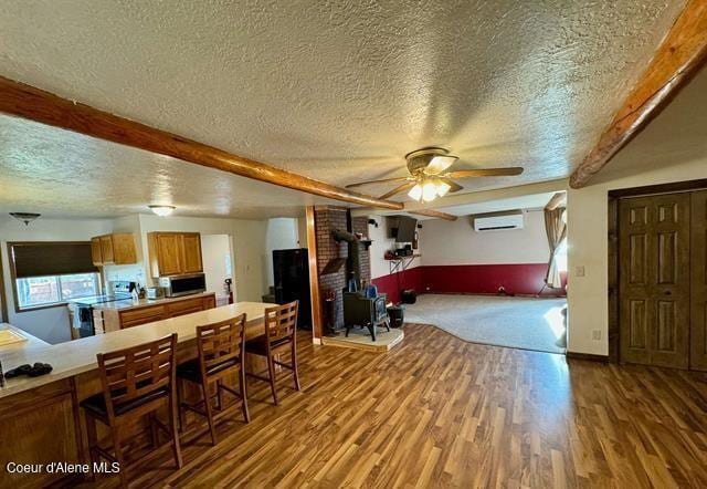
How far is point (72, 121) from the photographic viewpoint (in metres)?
1.32

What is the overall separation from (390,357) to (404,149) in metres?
2.85

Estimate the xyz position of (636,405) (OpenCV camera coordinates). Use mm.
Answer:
(2538, 1440, 2582)

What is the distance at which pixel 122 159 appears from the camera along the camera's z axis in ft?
6.75

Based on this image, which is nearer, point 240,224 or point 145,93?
point 145,93

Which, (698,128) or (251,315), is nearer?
(698,128)

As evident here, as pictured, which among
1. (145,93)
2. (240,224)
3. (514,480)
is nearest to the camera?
(145,93)

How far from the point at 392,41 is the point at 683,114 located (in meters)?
2.13

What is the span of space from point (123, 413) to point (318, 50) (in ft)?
7.89

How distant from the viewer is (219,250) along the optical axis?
7.43 m

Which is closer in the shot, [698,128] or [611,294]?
[698,128]

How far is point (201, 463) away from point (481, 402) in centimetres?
243

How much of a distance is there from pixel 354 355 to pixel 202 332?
2.28 m

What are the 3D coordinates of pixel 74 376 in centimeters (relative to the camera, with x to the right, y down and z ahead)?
(-198, 94, 205)

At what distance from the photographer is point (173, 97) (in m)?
1.34

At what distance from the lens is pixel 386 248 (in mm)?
7074

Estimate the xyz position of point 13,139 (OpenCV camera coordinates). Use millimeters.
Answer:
(-1899, -583, 1611)

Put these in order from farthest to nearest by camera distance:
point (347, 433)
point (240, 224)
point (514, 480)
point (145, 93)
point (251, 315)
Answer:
1. point (240, 224)
2. point (251, 315)
3. point (347, 433)
4. point (514, 480)
5. point (145, 93)

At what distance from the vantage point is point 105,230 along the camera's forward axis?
5543mm

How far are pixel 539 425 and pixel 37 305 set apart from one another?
7.24 m

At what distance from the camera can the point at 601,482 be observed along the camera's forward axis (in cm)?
180

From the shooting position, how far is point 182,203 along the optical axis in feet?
12.9

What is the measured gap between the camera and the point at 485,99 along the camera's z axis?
1500mm
